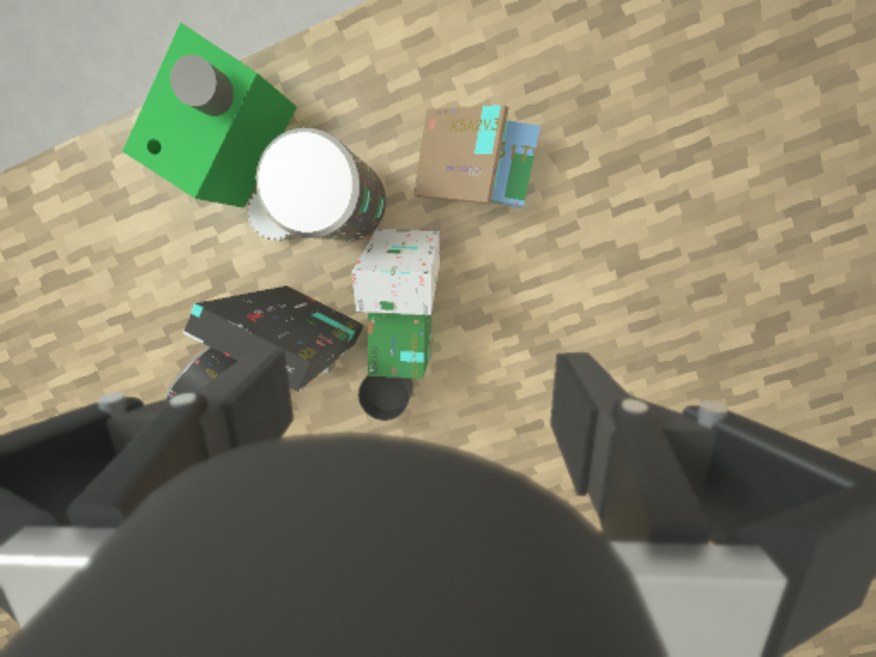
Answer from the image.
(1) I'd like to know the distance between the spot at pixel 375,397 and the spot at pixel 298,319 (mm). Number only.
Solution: 124
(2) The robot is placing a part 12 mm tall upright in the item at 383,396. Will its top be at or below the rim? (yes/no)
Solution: Yes.
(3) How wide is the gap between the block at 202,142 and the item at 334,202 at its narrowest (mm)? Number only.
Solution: 45
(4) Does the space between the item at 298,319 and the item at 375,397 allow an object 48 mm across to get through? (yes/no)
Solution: No.
